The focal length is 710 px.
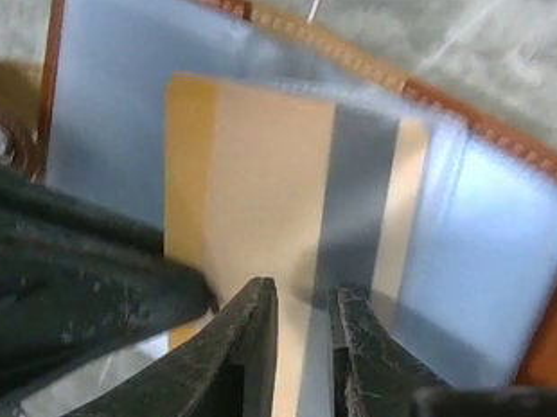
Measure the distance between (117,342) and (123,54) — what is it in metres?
0.07

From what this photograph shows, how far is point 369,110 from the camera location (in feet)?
0.45

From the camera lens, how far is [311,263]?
0.497ft

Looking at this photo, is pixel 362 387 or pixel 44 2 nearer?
pixel 362 387

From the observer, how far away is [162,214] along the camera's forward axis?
0.596 feet

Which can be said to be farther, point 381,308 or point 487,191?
point 381,308

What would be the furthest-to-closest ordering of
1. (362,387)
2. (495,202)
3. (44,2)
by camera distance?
(44,2) → (495,202) → (362,387)

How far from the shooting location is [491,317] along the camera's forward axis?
13.0 cm

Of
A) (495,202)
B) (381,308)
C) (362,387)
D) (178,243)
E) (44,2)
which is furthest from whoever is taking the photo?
(44,2)

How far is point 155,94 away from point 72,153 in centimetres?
3.5

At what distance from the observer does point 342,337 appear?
0.11m

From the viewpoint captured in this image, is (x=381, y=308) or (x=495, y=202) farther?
(x=381, y=308)

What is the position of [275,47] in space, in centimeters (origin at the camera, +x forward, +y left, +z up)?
(15.2, 0.0, 3.4)

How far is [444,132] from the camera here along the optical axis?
128 millimetres

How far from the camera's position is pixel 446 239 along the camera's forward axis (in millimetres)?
134

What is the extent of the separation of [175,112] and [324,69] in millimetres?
34

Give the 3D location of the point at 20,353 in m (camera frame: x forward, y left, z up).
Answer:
(0.149, 0.053, -0.030)

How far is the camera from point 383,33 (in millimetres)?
142

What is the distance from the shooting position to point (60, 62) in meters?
0.19

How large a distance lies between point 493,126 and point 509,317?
0.116 feet

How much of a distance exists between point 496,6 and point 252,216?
0.07 metres

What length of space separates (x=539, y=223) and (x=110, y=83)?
0.369ft

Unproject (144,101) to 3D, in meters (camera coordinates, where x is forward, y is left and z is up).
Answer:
(0.178, 0.033, 0.026)
